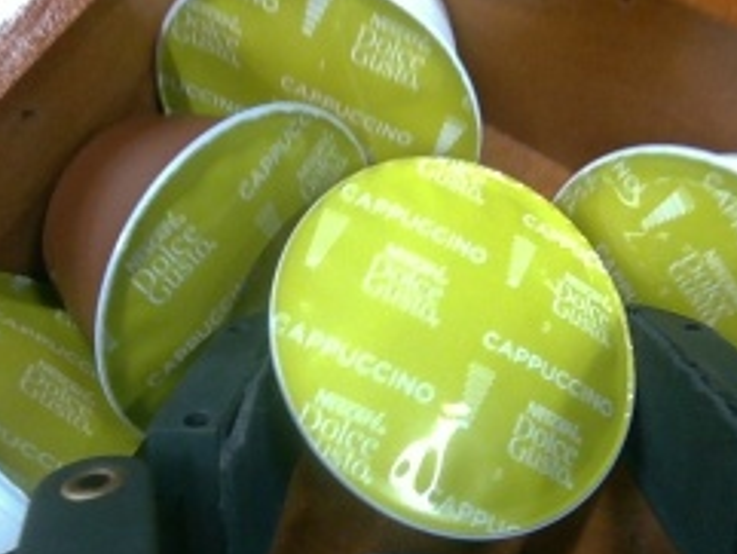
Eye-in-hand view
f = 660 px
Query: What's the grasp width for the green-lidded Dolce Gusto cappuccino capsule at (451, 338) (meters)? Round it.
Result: 0.05
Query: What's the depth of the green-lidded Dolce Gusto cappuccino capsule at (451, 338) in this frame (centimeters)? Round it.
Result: 8
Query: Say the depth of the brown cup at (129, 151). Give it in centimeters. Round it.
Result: 9
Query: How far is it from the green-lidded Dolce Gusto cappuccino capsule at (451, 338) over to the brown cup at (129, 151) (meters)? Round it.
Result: 0.05
